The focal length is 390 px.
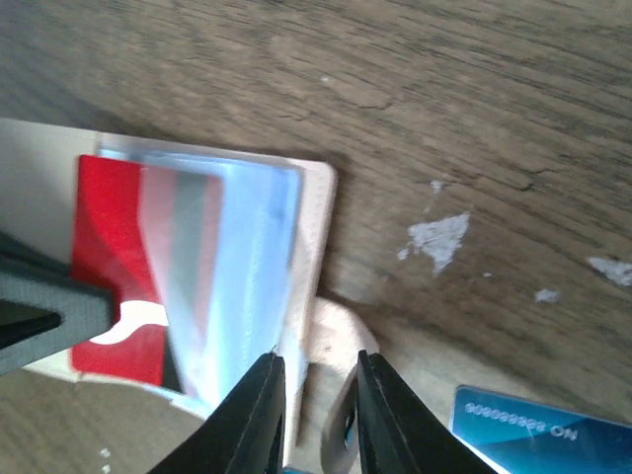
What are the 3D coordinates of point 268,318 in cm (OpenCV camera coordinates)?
(-1.5, 2.7, 12.9)

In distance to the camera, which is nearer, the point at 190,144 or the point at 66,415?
the point at 190,144

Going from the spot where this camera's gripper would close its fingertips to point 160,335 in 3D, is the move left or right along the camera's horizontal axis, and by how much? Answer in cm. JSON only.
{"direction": "left", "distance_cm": 5.9}

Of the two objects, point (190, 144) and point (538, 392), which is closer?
point (538, 392)

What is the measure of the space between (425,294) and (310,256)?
0.037 meters

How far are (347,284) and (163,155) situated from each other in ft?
0.267

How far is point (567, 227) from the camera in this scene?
9.7 cm

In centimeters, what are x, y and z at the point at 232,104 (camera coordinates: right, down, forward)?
(-2.9, -4.7, 13.5)

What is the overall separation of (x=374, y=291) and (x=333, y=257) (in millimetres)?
17

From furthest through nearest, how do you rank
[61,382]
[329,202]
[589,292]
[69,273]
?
1. [61,382]
2. [69,273]
3. [329,202]
4. [589,292]

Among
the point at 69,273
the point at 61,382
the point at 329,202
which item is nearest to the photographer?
the point at 329,202

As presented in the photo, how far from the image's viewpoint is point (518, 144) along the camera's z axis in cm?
10.0

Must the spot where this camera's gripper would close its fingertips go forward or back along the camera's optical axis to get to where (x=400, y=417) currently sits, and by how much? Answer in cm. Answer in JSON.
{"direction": "back", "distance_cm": 3.4}

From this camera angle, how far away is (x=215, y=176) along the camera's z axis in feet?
0.423

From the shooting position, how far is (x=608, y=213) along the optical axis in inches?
3.69

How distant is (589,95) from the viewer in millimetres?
93

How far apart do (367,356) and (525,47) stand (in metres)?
0.087

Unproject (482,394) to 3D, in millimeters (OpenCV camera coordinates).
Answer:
(48, 45, 109)

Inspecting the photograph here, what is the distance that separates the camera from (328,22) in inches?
4.64

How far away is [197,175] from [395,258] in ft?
0.233

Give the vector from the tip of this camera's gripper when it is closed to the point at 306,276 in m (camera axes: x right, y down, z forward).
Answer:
(-0.004, -0.022, 0.028)

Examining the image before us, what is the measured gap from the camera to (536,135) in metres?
0.098

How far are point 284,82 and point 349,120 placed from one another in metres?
0.026

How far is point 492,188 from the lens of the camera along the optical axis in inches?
4.08

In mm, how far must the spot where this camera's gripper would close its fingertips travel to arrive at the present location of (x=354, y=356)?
28

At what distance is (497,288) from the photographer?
4.16 inches

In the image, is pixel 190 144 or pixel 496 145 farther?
pixel 190 144
